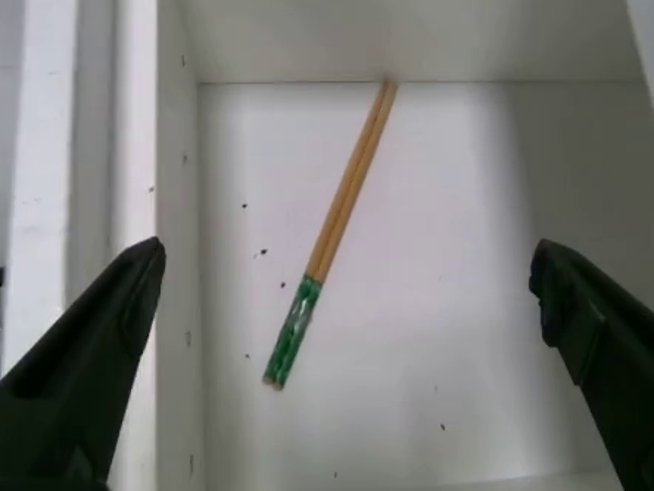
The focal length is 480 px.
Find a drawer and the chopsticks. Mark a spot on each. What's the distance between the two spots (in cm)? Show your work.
Drawer: at (511, 295), depth ≈ 31.6 cm
Chopsticks: at (342, 223), depth ≈ 31.9 cm
Difference in the image plane ≈ 12.1 cm
Depth difference = 31.9 − 31.6 = 0.3 cm
Total distance = √(difference in the image plane² + depth difference²) = √(12.1² + 0.3²) = 12.1 cm
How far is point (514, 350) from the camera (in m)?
0.307
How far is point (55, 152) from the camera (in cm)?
14.4
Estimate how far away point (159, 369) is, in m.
0.175
